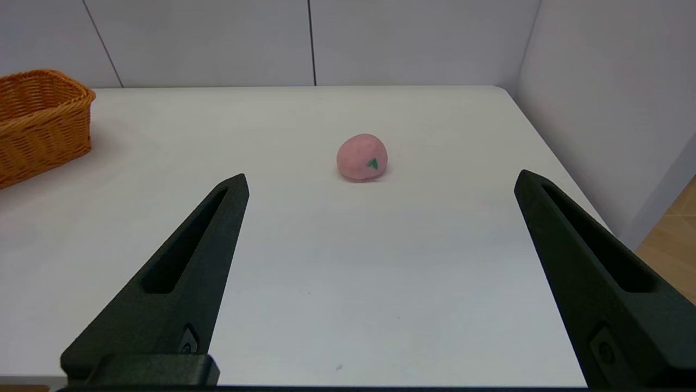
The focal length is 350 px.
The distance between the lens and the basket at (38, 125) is 42.5 cm.
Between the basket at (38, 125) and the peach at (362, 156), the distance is 39.7 cm.
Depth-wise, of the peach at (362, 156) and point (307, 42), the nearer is the peach at (362, 156).
